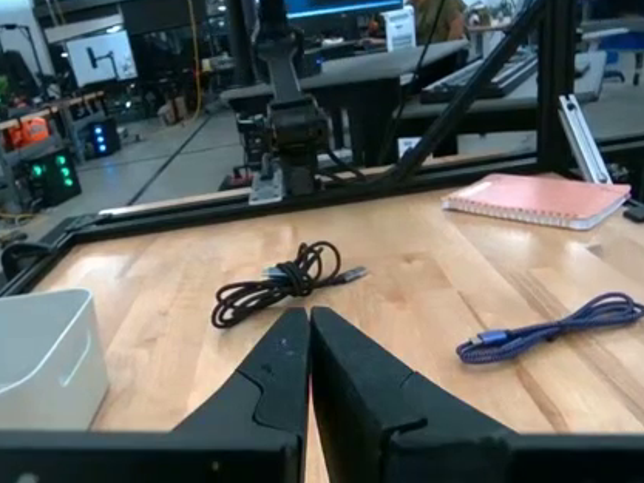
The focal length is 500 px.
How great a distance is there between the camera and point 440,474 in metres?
0.046

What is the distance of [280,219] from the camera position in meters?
0.735

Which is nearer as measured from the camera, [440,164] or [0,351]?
[0,351]

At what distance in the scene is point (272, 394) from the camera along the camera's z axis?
0.067 m

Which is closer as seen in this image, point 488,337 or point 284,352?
point 284,352

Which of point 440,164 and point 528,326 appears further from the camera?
point 440,164

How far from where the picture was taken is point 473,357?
378 millimetres

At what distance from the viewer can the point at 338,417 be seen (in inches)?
3.11

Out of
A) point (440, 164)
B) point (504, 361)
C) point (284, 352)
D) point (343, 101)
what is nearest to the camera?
point (284, 352)

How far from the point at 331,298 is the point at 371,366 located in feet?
1.379

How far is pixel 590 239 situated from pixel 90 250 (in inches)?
25.34

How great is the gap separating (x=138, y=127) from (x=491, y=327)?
21.093ft

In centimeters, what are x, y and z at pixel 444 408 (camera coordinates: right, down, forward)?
(1.5, 2.1, 6.5)

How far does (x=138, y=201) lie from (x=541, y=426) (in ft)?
13.277

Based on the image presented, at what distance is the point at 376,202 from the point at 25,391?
0.556 metres

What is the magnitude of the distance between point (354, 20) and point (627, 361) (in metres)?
1.254

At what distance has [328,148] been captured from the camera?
748mm

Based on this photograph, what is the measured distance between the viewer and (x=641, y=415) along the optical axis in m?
0.320

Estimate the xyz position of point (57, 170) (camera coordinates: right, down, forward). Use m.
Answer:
(-2.458, -0.666, 4.391)

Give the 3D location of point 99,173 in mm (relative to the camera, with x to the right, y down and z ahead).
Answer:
(-2381, -731, 5111)

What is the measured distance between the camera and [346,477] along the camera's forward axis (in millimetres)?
76

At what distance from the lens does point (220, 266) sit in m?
0.603

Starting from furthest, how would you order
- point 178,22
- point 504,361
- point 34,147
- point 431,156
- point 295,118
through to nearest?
point 178,22 → point 34,147 → point 431,156 → point 295,118 → point 504,361
